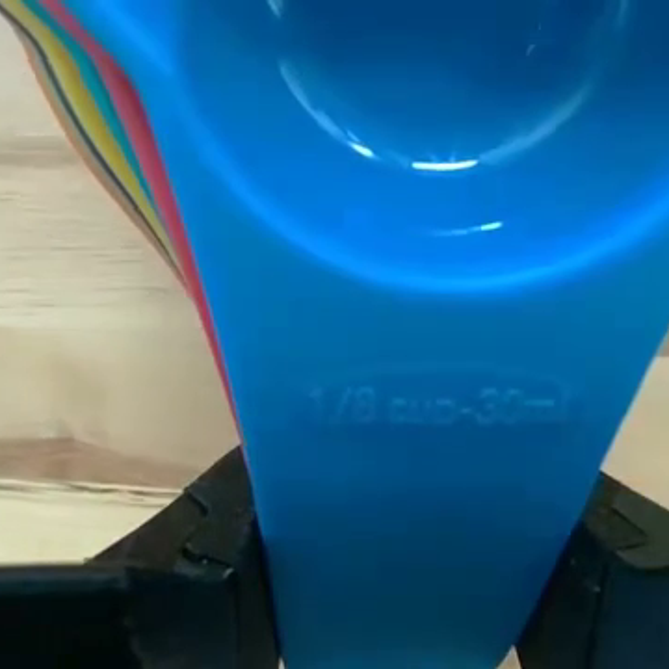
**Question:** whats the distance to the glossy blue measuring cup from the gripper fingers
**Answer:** around 6.4 cm

